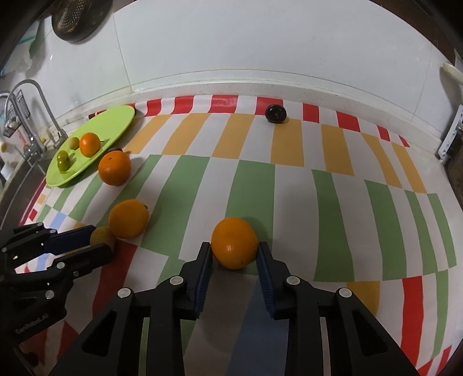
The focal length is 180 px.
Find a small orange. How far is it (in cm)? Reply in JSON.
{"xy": [233, 240], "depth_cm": 10.4}
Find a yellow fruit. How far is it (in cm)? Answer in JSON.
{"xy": [129, 217], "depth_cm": 12.3}
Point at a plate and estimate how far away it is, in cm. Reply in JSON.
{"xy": [110, 124], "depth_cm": 26.3}
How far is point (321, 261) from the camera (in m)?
0.12
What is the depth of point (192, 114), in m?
0.26
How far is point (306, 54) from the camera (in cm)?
18.9
